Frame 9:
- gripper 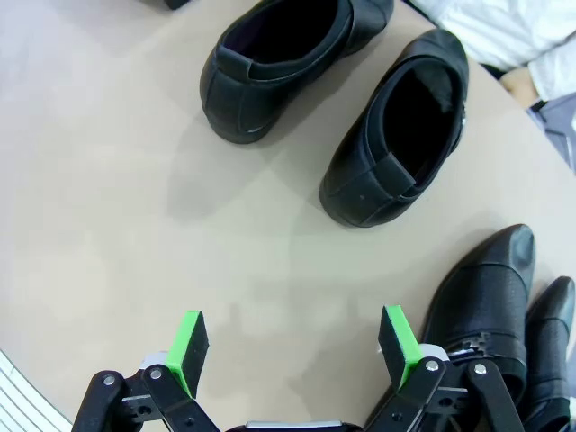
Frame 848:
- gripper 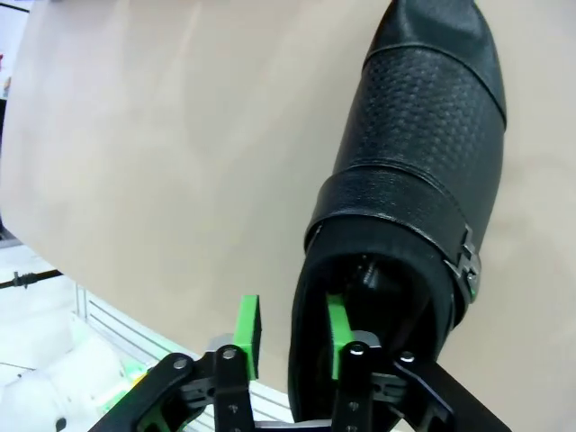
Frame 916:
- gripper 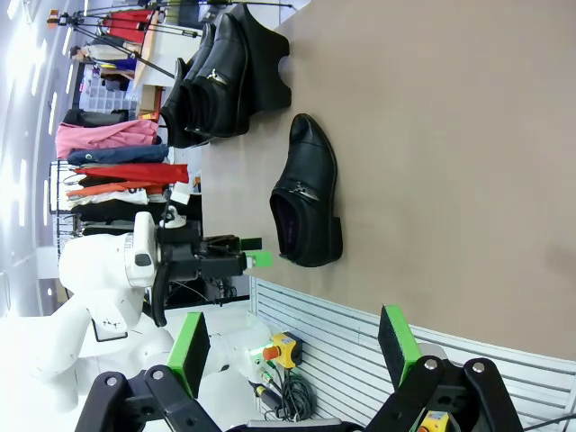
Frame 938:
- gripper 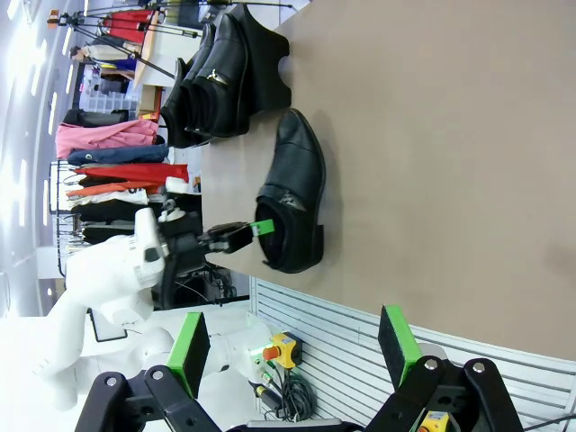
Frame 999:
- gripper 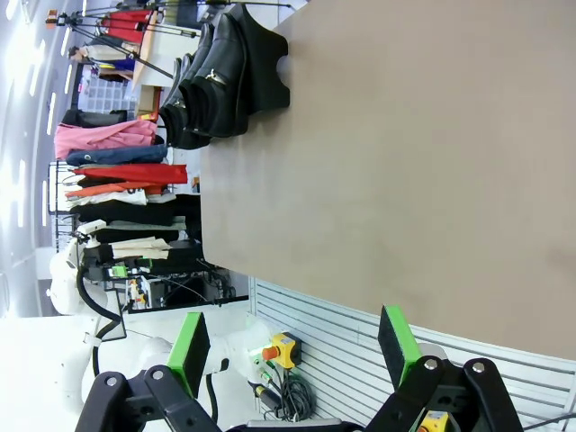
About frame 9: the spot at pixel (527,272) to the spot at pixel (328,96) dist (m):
0.259
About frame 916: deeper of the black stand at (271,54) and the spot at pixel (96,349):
spot at pixel (96,349)
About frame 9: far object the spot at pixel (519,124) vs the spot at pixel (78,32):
spot at pixel (519,124)
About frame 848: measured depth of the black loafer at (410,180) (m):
0.116
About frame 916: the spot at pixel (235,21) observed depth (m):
0.584
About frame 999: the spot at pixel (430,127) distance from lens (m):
0.388
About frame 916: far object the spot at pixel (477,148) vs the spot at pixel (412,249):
spot at pixel (412,249)
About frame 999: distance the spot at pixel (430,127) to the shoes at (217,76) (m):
0.409
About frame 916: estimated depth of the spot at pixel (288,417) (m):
0.889
